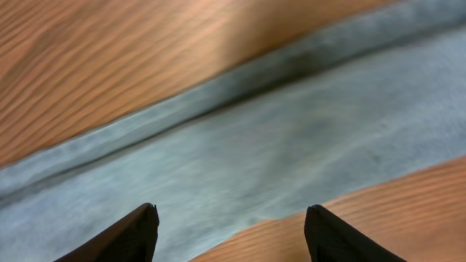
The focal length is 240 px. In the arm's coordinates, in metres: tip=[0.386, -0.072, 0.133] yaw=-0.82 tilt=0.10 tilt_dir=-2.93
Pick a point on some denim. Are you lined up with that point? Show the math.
Denim: pixel (357, 124)
Where the gripper would land: (239, 92)
Offset right in the picture: about 0.112 m
Offset up in the picture: about -0.028 m
Picture right, in the arm's axes = (cos(yaw), sin(yaw)) = (cos(-0.82), sin(-0.82)) = (0.682, -0.731)
Picture up, in the arm's axes = (-sin(yaw), cos(yaw)) = (0.731, 0.682)
Move = offset right * picture right + offset up * picture up = 0.112 * (0.682, -0.731) + (-0.028) * (0.731, 0.682) = (0.056, -0.101) m
New position = tip + move = (0.386, -0.072) + (0.056, -0.101) = (0.442, -0.173) m
Distance to move = sqrt(0.056^2 + (-0.101)^2) = 0.115 m
Lined up (within 0.02 m)? 0.115 >= 0.02, so no
